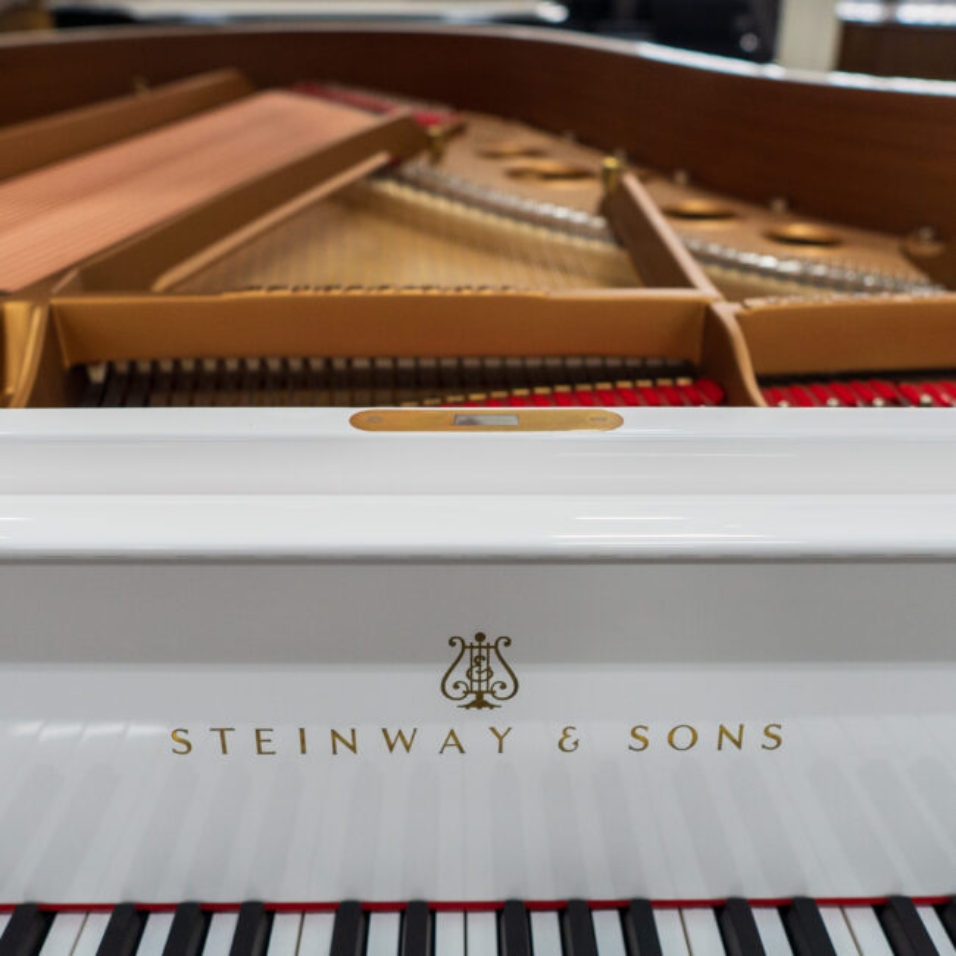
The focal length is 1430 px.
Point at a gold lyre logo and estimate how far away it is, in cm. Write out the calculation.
Position in the image: (480, 674)
Edge pixels: (478, 709), (480, 631)
Size in the image = sqrt((480 - 478)**2 + (709 - 631)**2) = 78 px
Real size ~ 5.4 cm
Depth = focal length * real size / size in the image = 1430 * 5.4 / 78 = 99.0 cm
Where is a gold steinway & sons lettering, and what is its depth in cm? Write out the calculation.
Position in the image: (465, 740)
Edge pixels: (169, 740), (783, 736)
Size in the image = sqrt((783 - 169)**2 + (740 - 736)**2) = 614 px
Real size ~ 43.3 cm
Depth = focal length * real size / size in the image = 1430 * 43.3 / 614 = 100.8 cm
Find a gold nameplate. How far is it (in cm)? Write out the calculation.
Position in the image: (487, 421)
Edge pixels: (352, 421), (622, 421)
Size in the image = 622 - 352 = 270 px
Real size ~ 19.6 cm
Depth = focal length * real size / size in the image = 1430 * 19.6 / 270 = 103.8 cm
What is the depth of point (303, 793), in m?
1.03
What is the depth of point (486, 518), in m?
0.92
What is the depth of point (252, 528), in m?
0.91
